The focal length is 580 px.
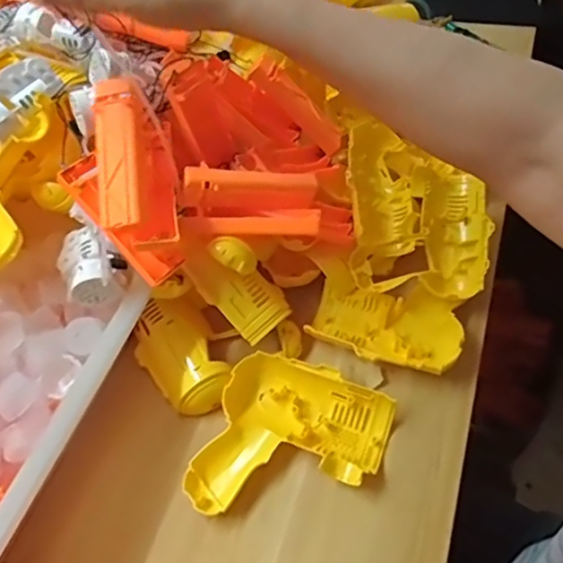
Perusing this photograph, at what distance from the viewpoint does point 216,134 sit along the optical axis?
465 mm

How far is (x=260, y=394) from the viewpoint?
1.648 feet

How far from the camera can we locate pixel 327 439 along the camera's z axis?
48.2 centimetres

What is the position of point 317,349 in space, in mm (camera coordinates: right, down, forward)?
(33, 57, 521)

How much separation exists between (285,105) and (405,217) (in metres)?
0.151

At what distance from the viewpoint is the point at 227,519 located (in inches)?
18.14

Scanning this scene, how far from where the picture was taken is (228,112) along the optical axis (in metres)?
0.470

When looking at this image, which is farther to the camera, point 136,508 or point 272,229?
point 136,508

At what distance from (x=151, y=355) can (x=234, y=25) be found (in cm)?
28.7

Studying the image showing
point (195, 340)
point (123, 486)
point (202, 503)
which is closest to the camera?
point (202, 503)

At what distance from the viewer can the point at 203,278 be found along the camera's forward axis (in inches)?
19.11

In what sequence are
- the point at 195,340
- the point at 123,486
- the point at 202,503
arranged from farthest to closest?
the point at 123,486, the point at 195,340, the point at 202,503

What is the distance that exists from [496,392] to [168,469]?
58.0 cm

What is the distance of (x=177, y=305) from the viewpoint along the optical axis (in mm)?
525

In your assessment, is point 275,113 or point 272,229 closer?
point 272,229

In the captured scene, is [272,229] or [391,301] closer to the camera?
[272,229]

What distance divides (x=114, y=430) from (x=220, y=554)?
0.165 meters

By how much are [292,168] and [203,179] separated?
10.9 centimetres

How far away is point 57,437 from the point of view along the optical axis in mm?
426

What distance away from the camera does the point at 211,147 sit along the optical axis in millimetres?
464

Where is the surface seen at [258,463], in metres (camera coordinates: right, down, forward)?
(-0.015, 0.132, 0.458)

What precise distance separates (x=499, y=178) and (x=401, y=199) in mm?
206

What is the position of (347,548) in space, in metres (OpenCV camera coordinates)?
(0.048, 0.186, 0.441)
